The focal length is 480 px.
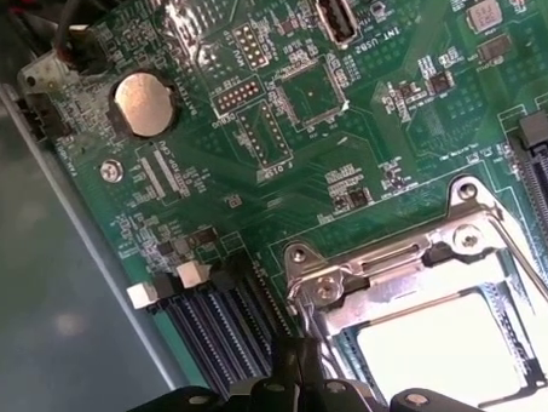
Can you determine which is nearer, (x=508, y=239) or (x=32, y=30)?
(x=508, y=239)

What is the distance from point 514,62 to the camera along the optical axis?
5.17 inches

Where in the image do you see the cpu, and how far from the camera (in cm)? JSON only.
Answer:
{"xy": [450, 352], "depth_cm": 15.2}

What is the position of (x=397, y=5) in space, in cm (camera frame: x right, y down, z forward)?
(3.4, -5.5, 13.2)

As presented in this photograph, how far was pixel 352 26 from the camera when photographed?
123mm

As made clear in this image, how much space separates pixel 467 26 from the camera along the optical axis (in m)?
0.131

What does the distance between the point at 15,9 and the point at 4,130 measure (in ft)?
0.129

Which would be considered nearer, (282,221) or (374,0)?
(374,0)

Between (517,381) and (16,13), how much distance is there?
0.208 metres

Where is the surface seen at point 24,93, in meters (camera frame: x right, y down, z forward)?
(-0.086, -0.039, 0.160)

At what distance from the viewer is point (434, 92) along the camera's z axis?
0.137 metres

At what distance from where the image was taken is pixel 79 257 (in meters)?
0.160

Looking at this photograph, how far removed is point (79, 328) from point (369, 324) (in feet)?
0.304

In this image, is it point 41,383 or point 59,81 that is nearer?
point 41,383

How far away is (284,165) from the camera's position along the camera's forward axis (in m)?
0.152

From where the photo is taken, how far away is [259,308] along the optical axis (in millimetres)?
164

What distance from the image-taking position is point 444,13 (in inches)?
5.14

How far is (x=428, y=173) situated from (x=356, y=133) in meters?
0.025

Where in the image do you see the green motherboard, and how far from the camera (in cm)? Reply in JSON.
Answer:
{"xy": [235, 127], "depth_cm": 15.1}
